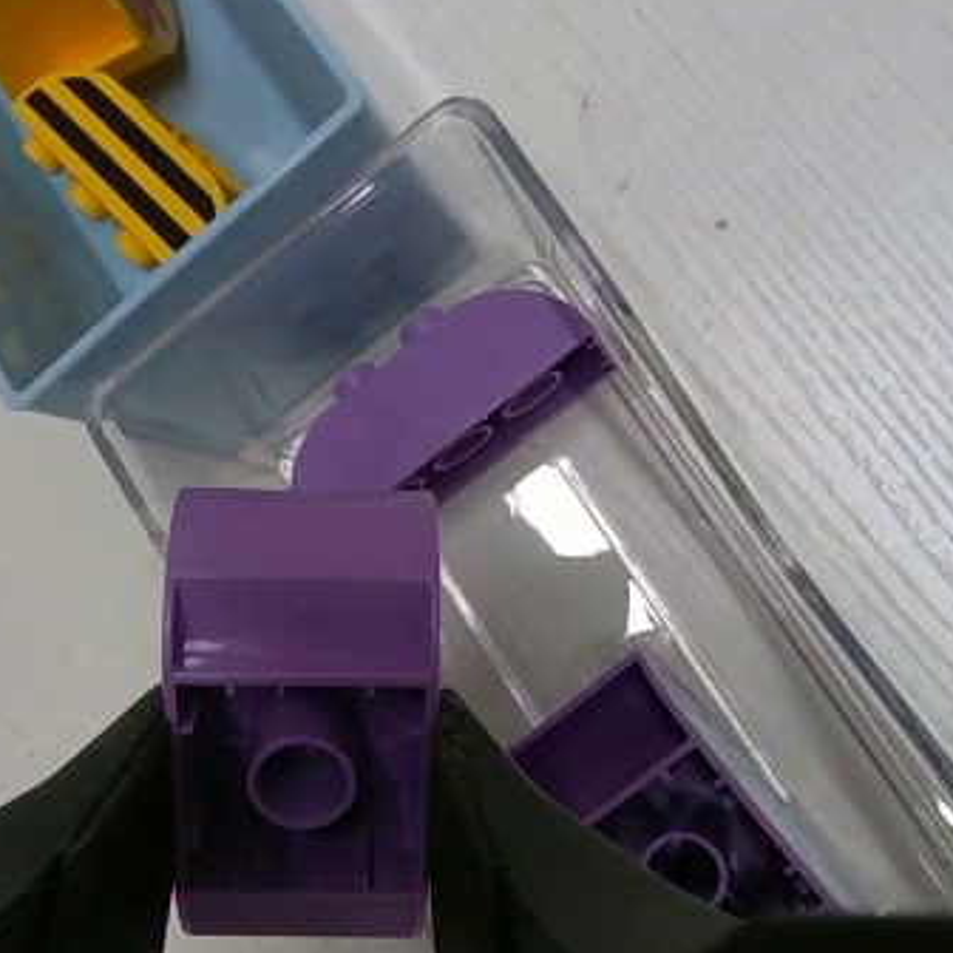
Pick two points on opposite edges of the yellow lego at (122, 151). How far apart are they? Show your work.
Physical size ≈ 2.4 cm
Endpoints: (74, 200), (158, 116)
Size in pixels = √((158 − 74)² + (200 − 116)²) = 119 px
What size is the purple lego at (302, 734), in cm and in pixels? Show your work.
Physical size ≈ 5.6 cm
Endpoints: (302, 494), (302, 934)
Size in pixels = 934 − 494 = 440 px
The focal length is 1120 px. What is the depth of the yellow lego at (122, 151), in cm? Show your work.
Distance from the camera = focal length × physical size ÷ size in pixels = 1120 × 2.4 ÷ 119 = 22.6 cm
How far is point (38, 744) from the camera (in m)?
0.262
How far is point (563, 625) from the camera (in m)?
0.219
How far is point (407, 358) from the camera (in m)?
0.196
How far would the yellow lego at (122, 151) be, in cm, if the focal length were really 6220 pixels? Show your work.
Distance from the camera = focal length × physical size ÷ size in pixels = 6220 × 2.4 ÷ 119 = 125.4 cm
